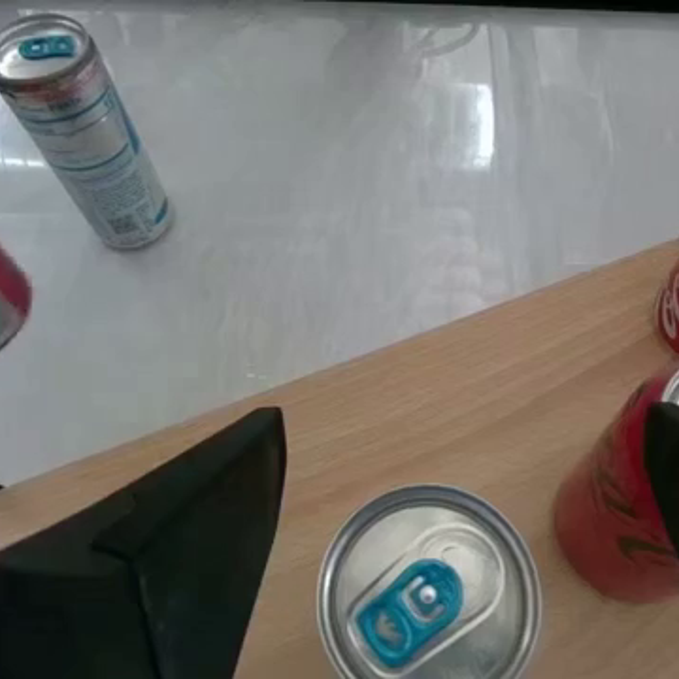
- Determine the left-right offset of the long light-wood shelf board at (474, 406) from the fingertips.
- 2.3 centimetres right.
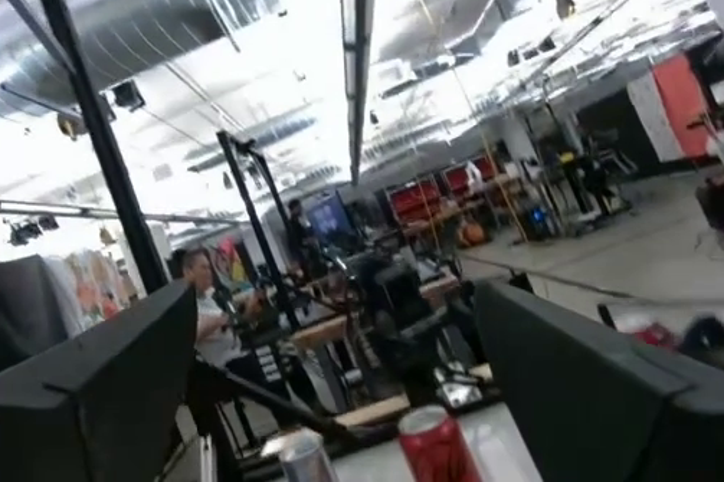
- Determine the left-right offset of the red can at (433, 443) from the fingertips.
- 12.9 centimetres right.
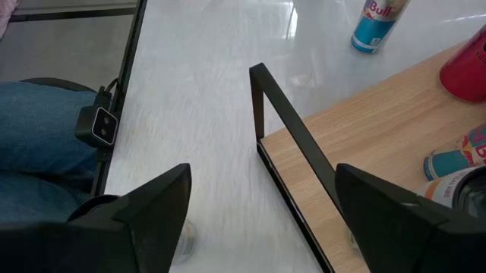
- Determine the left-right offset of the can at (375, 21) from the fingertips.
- 17.7 centimetres right.
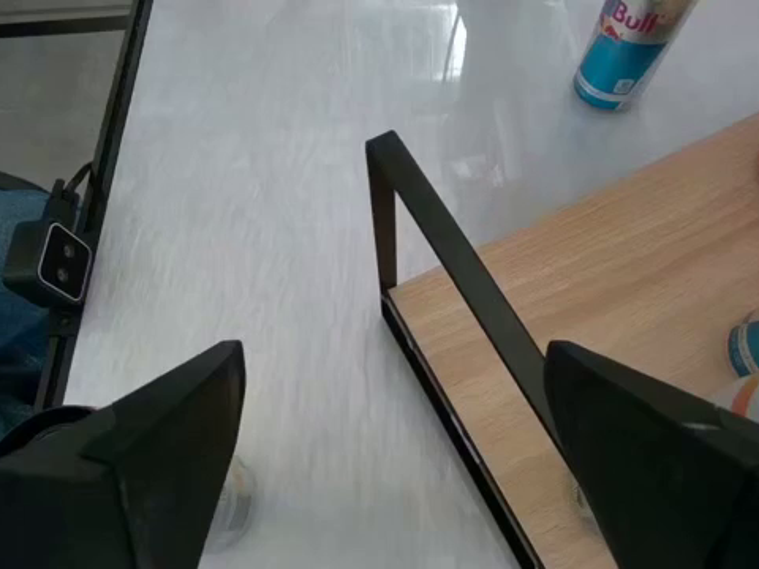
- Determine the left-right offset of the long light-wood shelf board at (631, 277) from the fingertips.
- 14.6 centimetres right.
